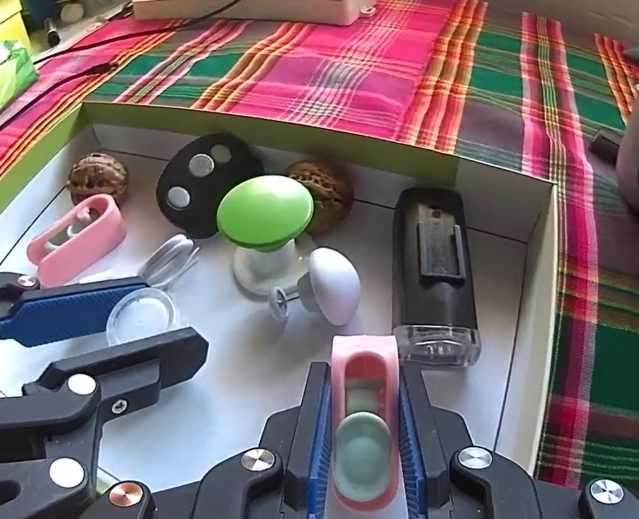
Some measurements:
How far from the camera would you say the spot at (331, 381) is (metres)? 0.110 m
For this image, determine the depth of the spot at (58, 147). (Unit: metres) 0.199 m
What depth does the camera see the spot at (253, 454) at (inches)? 3.2 in
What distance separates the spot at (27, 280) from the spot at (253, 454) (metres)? 0.099 m
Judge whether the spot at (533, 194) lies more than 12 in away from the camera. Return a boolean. False
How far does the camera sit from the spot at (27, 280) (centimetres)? 12.1 cm
